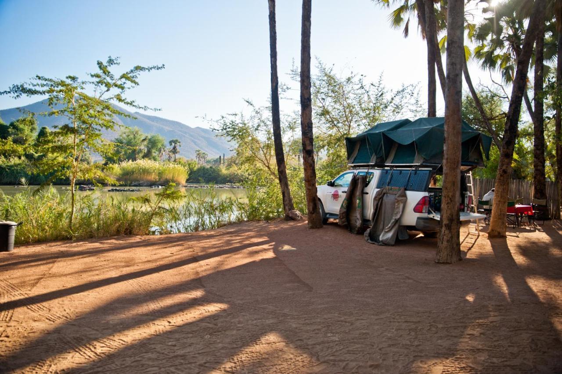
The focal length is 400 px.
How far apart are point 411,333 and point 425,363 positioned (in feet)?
1.82

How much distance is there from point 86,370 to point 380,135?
28.9 feet

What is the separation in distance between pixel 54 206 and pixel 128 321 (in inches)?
298

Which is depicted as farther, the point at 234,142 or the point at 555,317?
the point at 234,142

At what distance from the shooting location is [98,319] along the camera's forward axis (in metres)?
3.81

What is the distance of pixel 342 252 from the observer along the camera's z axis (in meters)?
7.71

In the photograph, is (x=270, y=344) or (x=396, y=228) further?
(x=396, y=228)

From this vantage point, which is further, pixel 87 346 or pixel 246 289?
pixel 246 289

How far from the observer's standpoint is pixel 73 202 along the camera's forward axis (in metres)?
9.52

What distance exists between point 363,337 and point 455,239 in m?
3.98

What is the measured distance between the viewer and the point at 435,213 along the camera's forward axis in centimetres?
862

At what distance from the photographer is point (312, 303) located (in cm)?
444

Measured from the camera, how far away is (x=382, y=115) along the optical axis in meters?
16.8

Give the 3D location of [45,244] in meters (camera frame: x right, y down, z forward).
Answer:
(-5.12, 1.24, 8.61)

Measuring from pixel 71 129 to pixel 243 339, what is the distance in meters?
7.77

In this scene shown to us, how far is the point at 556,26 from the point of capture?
14773 mm

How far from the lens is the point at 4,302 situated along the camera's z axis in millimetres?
4305

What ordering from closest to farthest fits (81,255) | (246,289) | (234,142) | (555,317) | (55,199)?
(555,317)
(246,289)
(81,255)
(55,199)
(234,142)

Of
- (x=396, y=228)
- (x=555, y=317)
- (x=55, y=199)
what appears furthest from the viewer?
(x=55, y=199)

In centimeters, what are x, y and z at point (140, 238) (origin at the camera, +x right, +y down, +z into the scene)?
(-335, 122, 945)

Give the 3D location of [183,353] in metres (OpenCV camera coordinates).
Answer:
(-0.78, 1.32, 3.15)

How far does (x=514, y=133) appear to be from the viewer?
30.8 feet

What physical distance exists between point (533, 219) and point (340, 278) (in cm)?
1048
